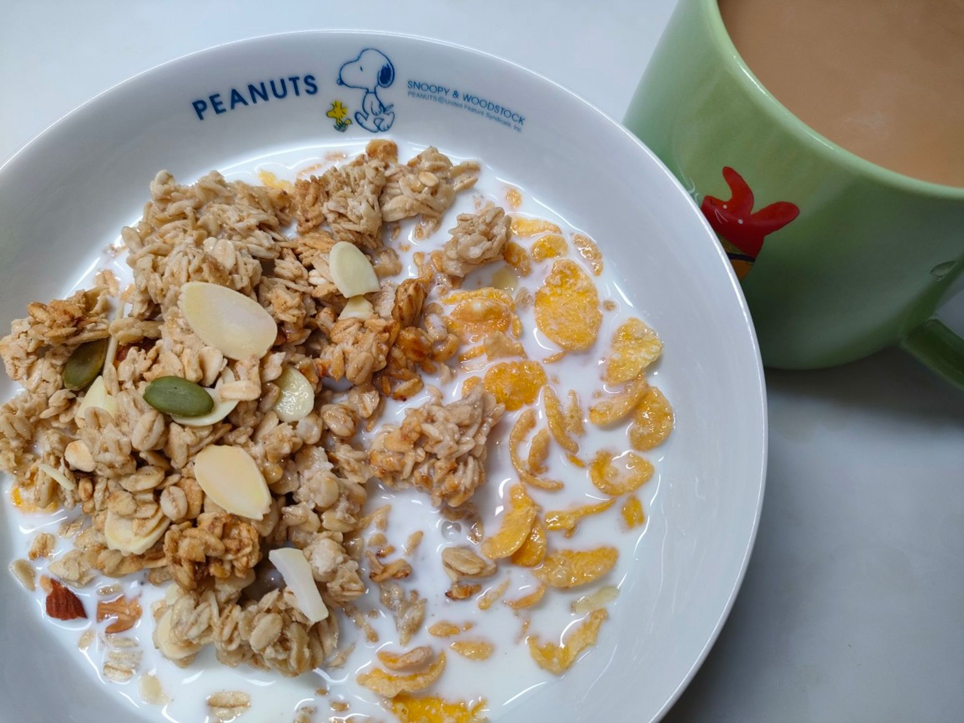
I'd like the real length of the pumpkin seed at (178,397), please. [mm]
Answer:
13 millimetres
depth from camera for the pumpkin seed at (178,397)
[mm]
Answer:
173 millimetres
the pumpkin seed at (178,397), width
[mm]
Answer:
7 millimetres
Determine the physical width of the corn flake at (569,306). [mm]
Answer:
14 millimetres
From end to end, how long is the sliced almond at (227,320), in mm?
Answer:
20 millimetres
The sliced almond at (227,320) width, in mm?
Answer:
12 millimetres
